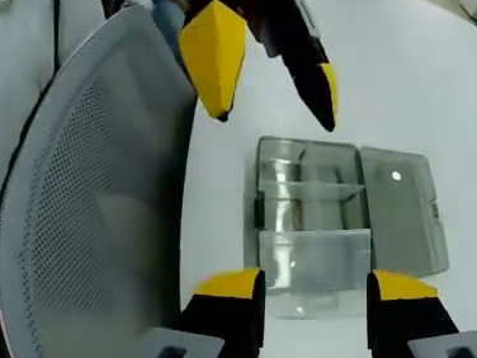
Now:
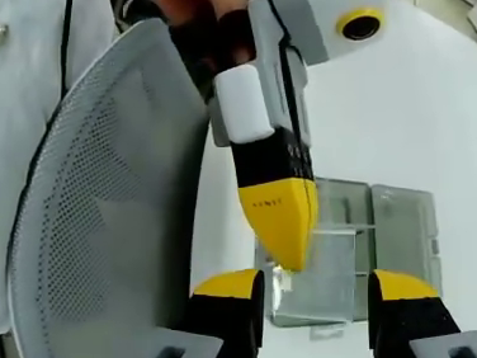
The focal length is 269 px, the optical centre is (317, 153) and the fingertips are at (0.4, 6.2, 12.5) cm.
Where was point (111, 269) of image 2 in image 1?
[99, 257]
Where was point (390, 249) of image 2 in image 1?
[385, 213]
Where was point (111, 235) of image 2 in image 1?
[99, 215]
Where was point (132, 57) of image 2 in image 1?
[118, 37]
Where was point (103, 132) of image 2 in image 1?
[94, 102]
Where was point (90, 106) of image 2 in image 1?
[81, 77]
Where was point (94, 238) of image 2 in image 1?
[82, 217]
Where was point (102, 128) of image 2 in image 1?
[93, 98]
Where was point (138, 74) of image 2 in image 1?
[124, 54]
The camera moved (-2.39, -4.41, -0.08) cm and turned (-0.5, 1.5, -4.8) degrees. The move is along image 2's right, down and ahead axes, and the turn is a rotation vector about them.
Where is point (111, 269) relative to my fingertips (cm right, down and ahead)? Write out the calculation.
Match in image 1: (99, 257)
Lens distortion: too large to triangulate
Depth by eye ≈ 16.4 cm
Right of the camera ≈ -17.7 cm
Down from the camera ≈ 10.0 cm
Offset = (right, down, depth) - fingertips = (-17.7, 10.0, 16.4) - (0.4, 6.2, 12.5) = (-18.1, 3.8, 3.9) cm
Is that point where the fingertips would close? no
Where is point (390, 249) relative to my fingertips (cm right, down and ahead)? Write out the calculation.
Match in image 1: (385, 213)
Lens distortion: too large to triangulate
Depth by eye ≈ 31.2 cm
Right of the camera ≈ 9.1 cm
Down from the camera ≈ 12.0 cm
Offset = (right, down, depth) - fingertips = (9.1, 12.0, 31.2) - (0.4, 6.2, 12.5) = (8.7, 5.8, 18.7) cm
Is that point where the fingertips would close? no
